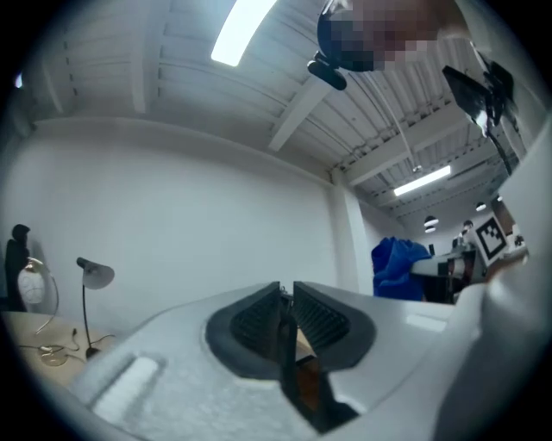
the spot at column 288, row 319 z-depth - 1.6 feet
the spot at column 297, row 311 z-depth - 0.3 feet
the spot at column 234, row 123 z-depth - 4.4 feet
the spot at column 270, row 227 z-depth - 4.1 feet
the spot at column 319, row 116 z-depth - 4.2 feet
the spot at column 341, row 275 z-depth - 5.1 feet
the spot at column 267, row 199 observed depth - 4.4 feet
